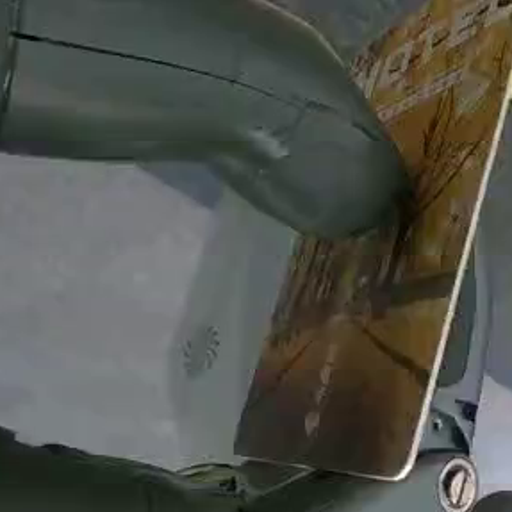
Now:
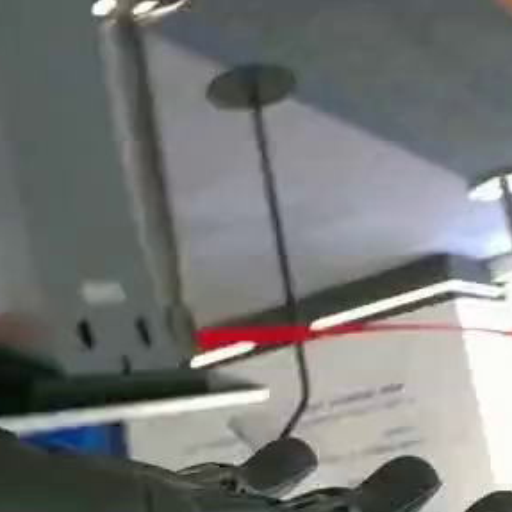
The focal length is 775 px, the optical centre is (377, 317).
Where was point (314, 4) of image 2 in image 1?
[504, 286]
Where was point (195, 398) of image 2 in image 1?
out of view
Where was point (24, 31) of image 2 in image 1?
[271, 309]
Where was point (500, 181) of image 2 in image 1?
out of view
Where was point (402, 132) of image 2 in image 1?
out of view
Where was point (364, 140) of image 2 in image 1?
out of view
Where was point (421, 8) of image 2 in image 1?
out of view
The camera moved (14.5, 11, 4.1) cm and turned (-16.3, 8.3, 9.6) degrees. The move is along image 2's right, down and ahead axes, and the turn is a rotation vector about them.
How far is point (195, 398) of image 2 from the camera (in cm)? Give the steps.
In image 1: out of view, so can't triangulate
Depth by eye ≈ 117.3 cm
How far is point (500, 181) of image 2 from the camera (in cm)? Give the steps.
In image 1: out of view, so can't triangulate
Depth by eye ≈ 415.0 cm
